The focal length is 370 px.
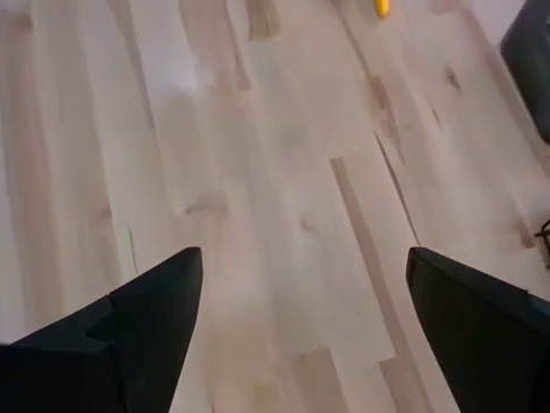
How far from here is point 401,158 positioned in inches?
11.92

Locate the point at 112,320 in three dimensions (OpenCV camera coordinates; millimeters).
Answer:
(-28, 20, 64)

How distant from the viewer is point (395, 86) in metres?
0.321

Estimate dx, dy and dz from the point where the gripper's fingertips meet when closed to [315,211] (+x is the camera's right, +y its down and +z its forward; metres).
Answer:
(0.020, -0.014, 0.182)

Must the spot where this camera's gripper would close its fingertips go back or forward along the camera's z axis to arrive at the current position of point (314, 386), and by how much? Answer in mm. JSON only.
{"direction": "forward", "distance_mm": 148}

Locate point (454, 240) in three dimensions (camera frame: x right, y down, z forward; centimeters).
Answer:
(13.8, 2.6, 28.4)

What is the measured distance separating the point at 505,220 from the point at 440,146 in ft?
0.253

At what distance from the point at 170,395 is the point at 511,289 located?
0.077m

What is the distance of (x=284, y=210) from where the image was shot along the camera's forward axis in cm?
29.2

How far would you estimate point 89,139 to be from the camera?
12.18 inches

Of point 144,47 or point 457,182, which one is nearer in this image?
point 457,182

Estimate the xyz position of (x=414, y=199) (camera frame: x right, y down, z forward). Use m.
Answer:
(0.110, -0.006, 0.293)

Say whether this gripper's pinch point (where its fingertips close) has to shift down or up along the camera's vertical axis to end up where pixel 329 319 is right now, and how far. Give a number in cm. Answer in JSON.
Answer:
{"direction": "down", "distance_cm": 6.4}

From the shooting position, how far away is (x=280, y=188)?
11.67 inches

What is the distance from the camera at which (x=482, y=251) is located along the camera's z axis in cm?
28.1

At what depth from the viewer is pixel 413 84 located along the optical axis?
321 mm

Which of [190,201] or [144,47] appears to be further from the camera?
[144,47]

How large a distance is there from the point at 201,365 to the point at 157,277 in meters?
0.204

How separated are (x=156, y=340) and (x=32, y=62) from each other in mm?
356

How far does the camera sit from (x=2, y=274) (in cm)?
27.9

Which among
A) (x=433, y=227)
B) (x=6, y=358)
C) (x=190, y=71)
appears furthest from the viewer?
(x=190, y=71)

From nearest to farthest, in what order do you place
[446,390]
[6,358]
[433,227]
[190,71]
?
[6,358], [446,390], [433,227], [190,71]

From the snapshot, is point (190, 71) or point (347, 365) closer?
point (347, 365)

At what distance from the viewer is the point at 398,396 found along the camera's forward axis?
255 millimetres

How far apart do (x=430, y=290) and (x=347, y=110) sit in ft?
0.801

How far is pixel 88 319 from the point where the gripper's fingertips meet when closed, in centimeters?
6.3

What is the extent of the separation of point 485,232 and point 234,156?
0.675 feet
